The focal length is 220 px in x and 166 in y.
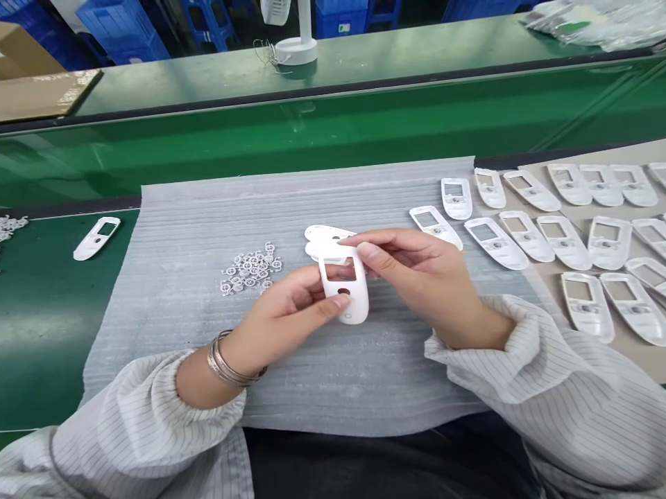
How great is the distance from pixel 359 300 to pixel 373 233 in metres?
0.074

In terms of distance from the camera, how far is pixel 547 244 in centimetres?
31.1

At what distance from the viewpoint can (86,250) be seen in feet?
0.872

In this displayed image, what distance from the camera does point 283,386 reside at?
0.727 feet

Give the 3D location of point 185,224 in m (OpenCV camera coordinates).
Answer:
(-0.221, -0.050, 0.295)

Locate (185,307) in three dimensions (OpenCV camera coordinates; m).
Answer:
(-0.185, 0.098, 0.249)

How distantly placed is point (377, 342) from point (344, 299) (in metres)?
0.097

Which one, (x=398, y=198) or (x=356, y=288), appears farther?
(x=398, y=198)

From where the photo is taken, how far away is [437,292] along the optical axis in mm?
167

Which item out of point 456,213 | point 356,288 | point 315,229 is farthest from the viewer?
point 456,213

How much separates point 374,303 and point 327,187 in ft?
0.759

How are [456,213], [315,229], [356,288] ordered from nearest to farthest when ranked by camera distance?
[356,288], [315,229], [456,213]

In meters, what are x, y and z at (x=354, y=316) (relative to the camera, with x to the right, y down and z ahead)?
(0.017, 0.076, 0.190)

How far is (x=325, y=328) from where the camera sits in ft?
0.826

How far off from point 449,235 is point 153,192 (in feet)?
1.455

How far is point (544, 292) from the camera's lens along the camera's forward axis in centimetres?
28.8

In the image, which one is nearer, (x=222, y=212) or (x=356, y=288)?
(x=356, y=288)

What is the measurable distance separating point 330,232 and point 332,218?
38mm

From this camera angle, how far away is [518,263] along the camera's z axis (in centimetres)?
29.5

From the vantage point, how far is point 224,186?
0.314 m

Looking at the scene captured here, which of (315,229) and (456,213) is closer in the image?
(315,229)

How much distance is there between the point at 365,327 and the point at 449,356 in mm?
81

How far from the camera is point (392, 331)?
0.239 meters
